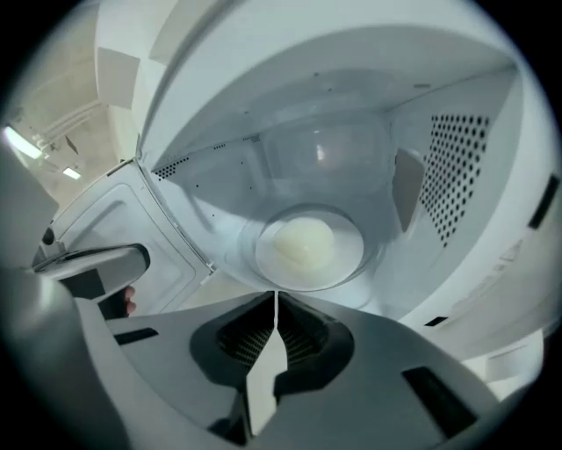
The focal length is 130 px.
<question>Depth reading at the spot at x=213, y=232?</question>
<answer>about 239 mm</answer>
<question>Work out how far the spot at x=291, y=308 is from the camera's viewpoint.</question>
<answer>about 85 mm</answer>
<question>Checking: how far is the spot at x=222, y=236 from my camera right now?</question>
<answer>about 254 mm</answer>
